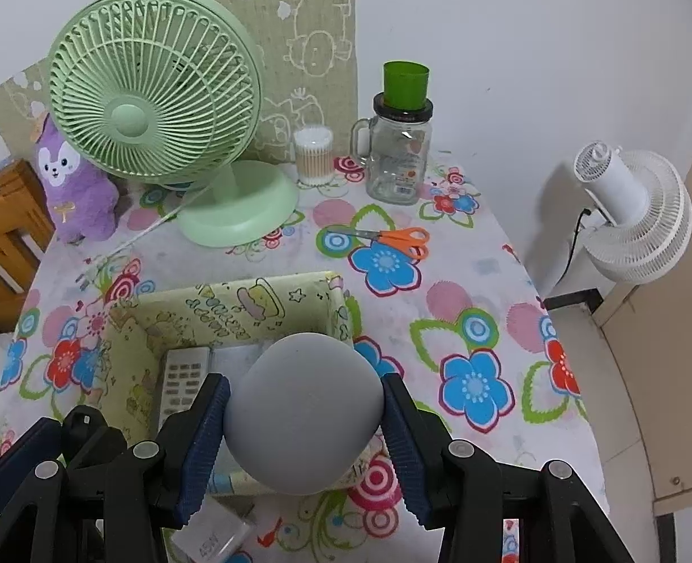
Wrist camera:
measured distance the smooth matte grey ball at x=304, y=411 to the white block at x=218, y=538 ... 20.5cm
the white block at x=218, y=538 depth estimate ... 20.2cm
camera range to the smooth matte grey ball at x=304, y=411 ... 10.2cm
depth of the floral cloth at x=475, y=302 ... 37.2cm
